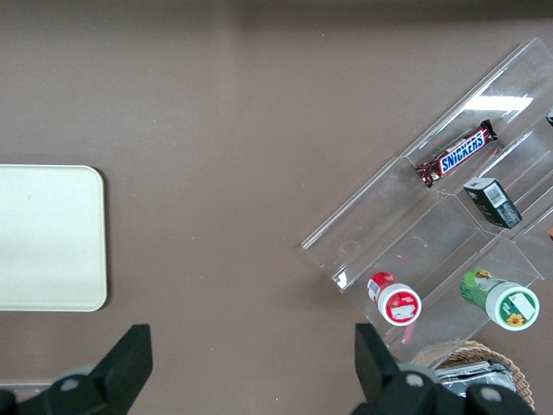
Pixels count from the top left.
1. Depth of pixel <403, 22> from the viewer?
58.7cm
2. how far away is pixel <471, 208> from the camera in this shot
59.8cm
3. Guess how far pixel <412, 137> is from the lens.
60.5cm
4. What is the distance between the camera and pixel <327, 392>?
65.1cm
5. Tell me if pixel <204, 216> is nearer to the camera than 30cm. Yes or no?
No
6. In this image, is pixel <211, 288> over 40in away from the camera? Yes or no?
No
